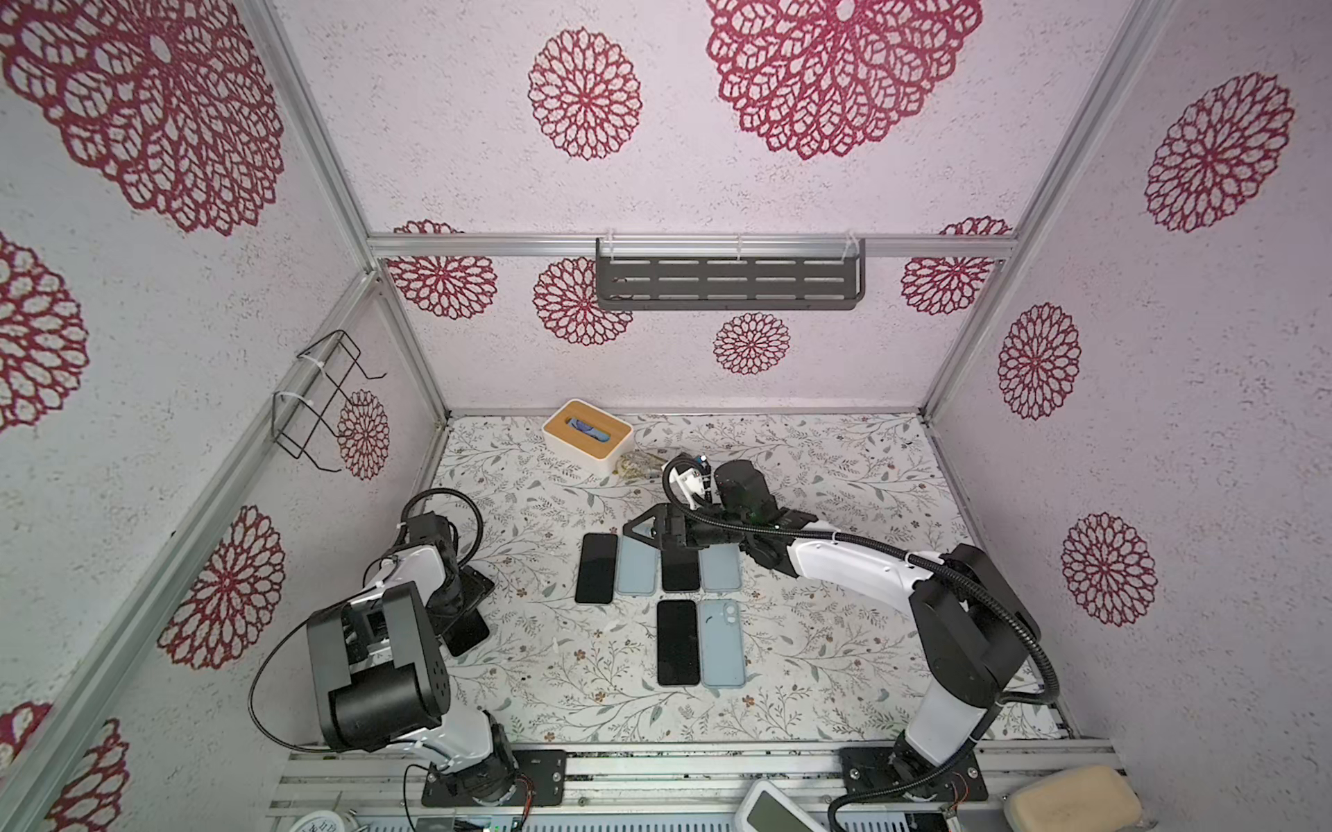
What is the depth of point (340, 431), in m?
0.897
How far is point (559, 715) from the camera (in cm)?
81.5
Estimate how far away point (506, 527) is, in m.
1.037
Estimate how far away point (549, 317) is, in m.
1.078
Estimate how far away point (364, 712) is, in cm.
44.2
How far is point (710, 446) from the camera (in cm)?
117.4
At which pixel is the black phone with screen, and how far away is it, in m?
(679, 659), 0.863 m
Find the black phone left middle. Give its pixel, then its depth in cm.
(597, 573), 96.3 cm
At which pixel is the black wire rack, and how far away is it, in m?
(296, 419), 0.739 m
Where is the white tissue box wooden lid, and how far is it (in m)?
(579, 434), 1.121 m
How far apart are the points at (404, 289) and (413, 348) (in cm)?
12.9
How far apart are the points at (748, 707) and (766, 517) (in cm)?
33.8
